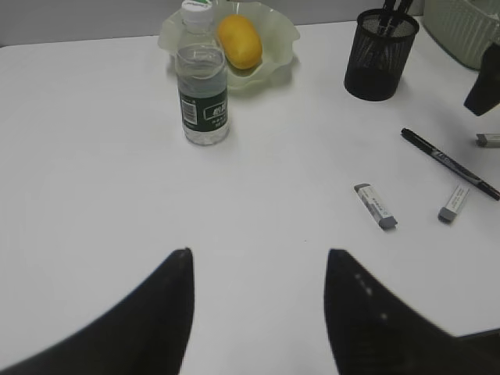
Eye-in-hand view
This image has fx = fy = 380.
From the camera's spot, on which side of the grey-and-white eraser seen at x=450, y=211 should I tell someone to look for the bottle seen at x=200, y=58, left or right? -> left
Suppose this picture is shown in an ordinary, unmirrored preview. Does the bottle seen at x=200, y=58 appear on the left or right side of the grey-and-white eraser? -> left
